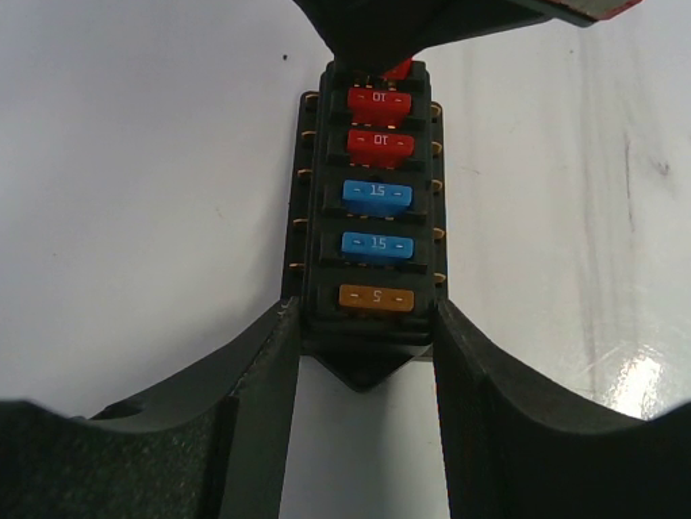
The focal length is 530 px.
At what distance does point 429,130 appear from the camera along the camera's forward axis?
0.159 meters

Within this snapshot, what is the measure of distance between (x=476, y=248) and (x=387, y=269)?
52mm

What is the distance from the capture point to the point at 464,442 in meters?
0.092

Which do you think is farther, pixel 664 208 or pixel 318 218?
pixel 664 208

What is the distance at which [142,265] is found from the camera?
0.171 metres

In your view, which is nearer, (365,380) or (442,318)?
(442,318)

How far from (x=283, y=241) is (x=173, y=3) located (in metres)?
0.112

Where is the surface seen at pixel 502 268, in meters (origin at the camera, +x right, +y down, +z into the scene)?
(0.054, 0.003, 0.179)

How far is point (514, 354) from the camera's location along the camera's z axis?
0.169 meters

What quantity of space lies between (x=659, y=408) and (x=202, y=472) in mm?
157

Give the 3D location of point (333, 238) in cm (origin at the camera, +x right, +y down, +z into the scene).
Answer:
(-0.3, -0.6, 14.2)

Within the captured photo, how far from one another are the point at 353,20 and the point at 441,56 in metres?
0.093

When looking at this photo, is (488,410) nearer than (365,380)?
Yes

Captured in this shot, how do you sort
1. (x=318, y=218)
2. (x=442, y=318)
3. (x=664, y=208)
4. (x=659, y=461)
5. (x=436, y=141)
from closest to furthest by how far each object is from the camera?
(x=659, y=461) → (x=442, y=318) → (x=318, y=218) → (x=436, y=141) → (x=664, y=208)

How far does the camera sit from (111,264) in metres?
0.170

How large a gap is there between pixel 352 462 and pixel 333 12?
0.399ft

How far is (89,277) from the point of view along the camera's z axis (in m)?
0.168

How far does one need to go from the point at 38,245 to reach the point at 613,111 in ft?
0.706

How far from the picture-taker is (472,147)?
19.5 centimetres

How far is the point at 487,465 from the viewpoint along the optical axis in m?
0.076

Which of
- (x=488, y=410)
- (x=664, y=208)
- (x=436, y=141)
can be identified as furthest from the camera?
(x=664, y=208)

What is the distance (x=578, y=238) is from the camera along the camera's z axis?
18.5 cm

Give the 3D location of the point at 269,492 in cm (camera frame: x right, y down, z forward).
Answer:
(-1.4, 4.3, 10.0)
